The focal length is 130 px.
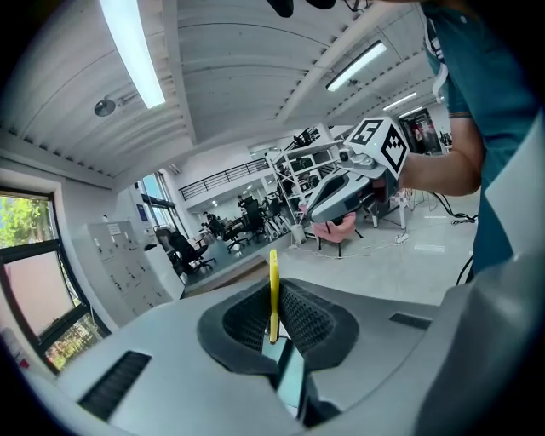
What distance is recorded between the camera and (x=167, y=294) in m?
2.09

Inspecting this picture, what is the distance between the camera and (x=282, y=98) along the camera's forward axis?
2767 millimetres

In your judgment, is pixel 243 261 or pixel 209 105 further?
pixel 243 261

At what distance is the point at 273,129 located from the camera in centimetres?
374.2

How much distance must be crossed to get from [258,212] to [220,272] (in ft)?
7.92

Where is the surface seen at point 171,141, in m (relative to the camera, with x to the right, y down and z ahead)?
(-2.579, -1.855, 2.506)

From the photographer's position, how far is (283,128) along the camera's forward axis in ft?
12.74

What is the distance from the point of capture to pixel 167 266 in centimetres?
254.8

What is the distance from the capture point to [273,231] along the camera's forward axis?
12.953 ft

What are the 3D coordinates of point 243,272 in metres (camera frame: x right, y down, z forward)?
(-0.700, 1.409, 2.923)

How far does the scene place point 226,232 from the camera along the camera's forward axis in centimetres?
468.0

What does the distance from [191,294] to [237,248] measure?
2.21 m

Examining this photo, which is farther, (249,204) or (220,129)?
(249,204)

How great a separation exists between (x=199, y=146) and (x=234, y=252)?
345.7 cm

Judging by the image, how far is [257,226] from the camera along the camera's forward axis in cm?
464.6

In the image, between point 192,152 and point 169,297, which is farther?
point 192,152

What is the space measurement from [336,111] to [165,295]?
8.21 meters
